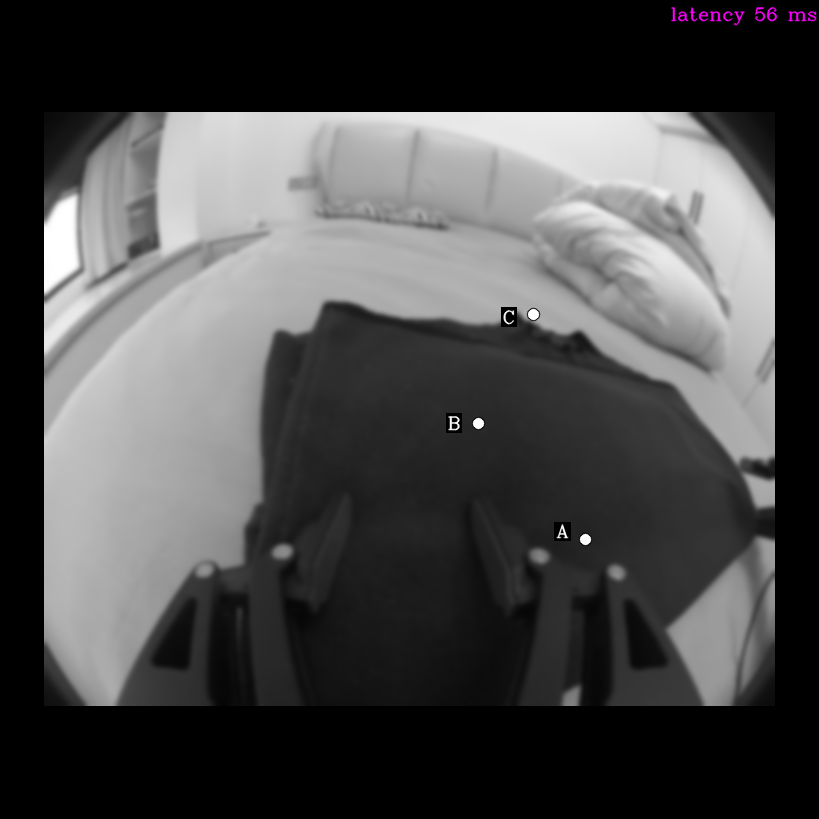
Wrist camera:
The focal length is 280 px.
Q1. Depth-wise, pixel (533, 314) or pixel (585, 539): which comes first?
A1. Pixel (585, 539).

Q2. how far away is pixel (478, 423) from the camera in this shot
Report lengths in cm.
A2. Approximately 14.1 centimetres.

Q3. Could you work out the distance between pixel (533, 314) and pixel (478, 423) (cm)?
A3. Approximately 26.7 centimetres.

